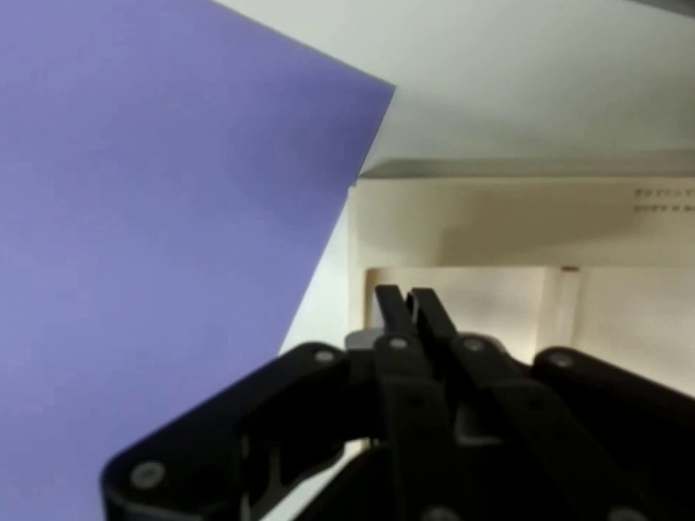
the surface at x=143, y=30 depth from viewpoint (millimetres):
217
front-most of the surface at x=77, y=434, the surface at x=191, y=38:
surface at x=191, y=38
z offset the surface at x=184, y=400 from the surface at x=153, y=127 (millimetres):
39
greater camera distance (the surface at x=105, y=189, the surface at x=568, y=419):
surface at x=105, y=189
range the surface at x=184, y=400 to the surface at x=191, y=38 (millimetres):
172
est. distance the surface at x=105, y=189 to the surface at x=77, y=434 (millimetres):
134
